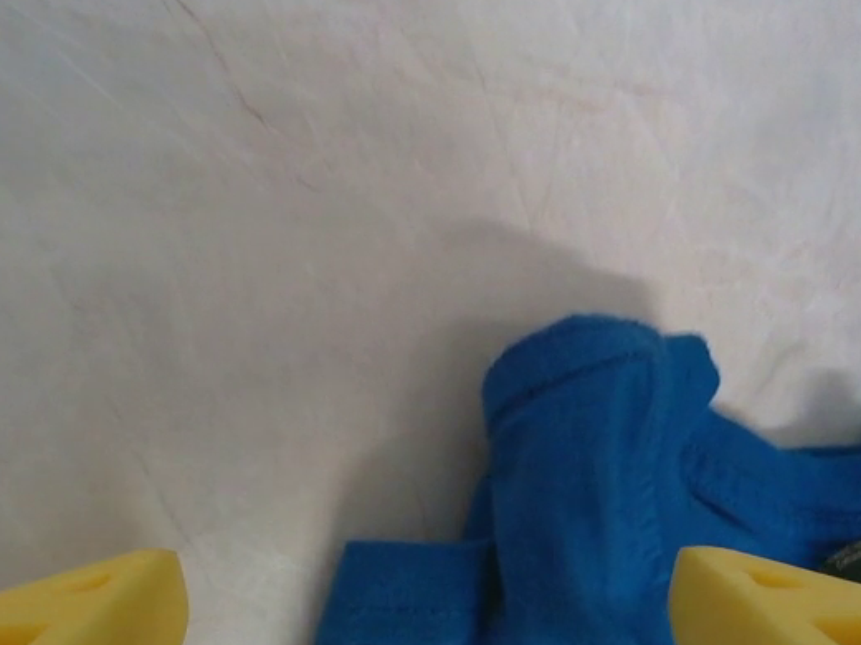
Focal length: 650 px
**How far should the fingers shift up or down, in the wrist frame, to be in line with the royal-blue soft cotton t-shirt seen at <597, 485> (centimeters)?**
up: 0.1 cm

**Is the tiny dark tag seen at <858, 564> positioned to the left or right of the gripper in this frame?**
right

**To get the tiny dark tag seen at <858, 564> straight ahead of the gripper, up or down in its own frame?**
down

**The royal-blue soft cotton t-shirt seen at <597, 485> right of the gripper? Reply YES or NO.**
YES

